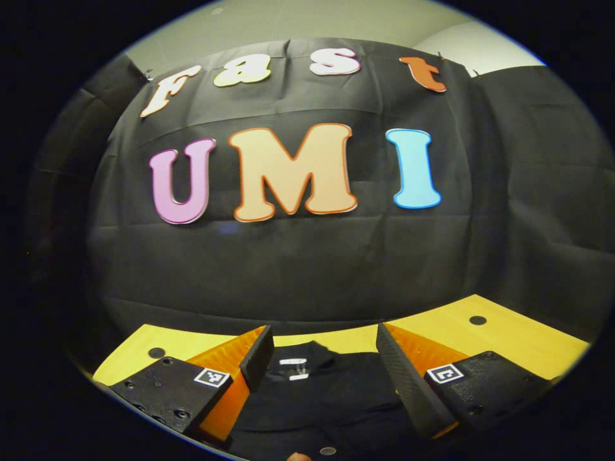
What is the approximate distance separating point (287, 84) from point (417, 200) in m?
0.623

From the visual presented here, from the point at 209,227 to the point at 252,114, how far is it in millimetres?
431

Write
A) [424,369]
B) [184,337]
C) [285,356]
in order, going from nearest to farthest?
[424,369]
[285,356]
[184,337]

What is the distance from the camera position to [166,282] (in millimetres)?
565

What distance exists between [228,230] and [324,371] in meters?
0.470

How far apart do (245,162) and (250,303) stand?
18.30 inches

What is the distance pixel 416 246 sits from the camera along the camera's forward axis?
1.621ft

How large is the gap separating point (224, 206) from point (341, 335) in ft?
1.650

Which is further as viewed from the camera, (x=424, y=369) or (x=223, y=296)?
(x=223, y=296)

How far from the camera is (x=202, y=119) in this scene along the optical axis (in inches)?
21.71

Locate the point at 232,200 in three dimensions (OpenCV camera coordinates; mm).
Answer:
(-218, -99, 553)

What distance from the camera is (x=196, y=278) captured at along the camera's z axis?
56.4cm

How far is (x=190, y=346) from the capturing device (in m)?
0.347

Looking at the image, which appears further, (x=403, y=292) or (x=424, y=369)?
(x=403, y=292)

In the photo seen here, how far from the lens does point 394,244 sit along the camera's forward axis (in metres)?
0.503

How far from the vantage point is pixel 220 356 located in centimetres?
8.5

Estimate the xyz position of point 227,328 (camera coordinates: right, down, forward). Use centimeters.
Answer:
(-26.5, 35.5, 55.3)

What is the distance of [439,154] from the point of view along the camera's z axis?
19.28 inches

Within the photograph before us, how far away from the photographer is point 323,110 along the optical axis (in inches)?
20.88

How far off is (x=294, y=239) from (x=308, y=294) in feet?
0.574

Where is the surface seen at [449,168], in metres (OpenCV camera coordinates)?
(0.431, -0.222, 0.486)

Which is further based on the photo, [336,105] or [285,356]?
[336,105]

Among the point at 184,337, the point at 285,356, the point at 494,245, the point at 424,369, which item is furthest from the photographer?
the point at 494,245
